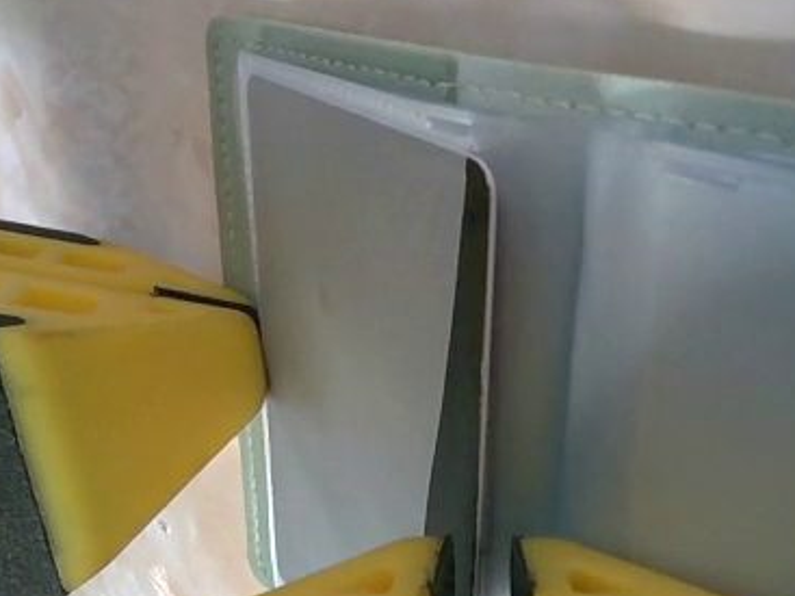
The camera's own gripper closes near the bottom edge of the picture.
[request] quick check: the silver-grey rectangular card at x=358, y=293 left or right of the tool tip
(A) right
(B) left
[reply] (B)
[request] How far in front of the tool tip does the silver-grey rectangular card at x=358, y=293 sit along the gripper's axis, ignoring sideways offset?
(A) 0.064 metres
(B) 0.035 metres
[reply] (B)
